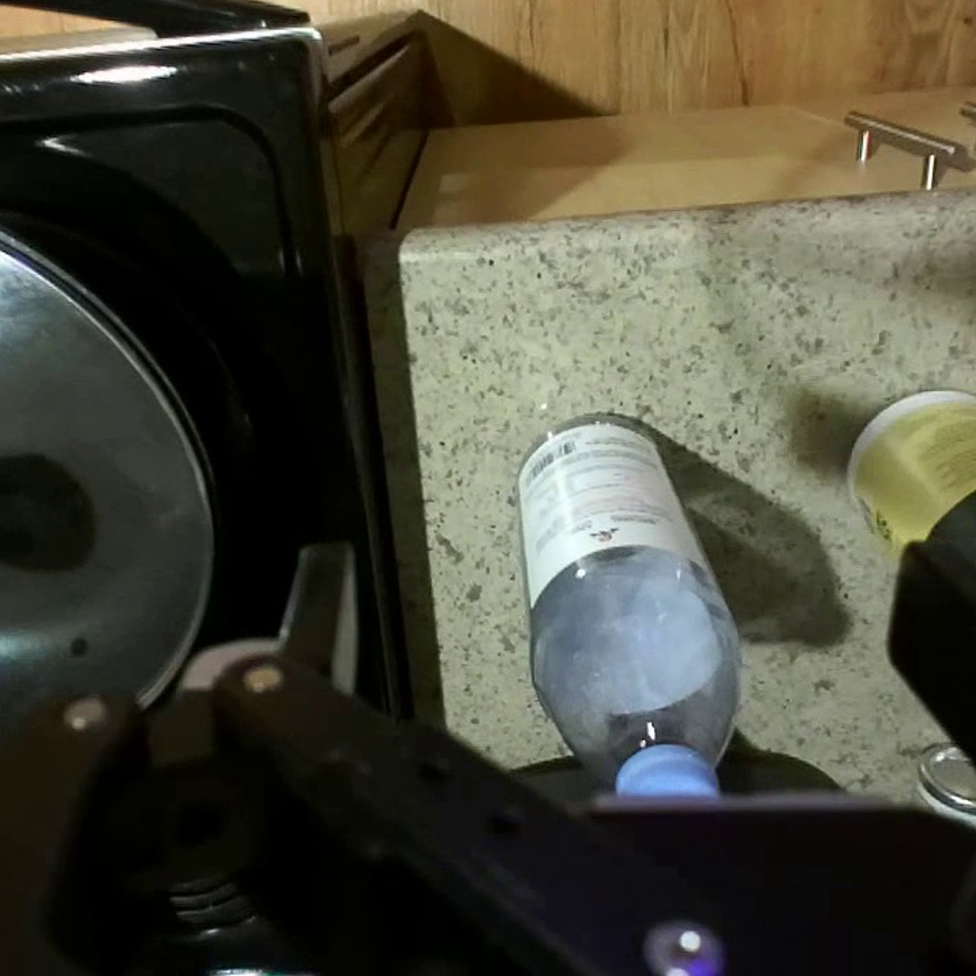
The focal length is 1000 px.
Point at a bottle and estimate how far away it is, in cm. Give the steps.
Position in the image: (634, 639)
Edges: (530, 613), (722, 599)
Size in the image = sqrt((722 - 530)**2 + (613 - 599)**2) = 193 px
True size ~ 7.2 cm
Depth = focal length * true size / size in the image = 1000 * 7.2 / 193 = 37.3 cm
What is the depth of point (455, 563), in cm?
55.4
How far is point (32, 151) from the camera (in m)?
0.426
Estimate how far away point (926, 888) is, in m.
0.086
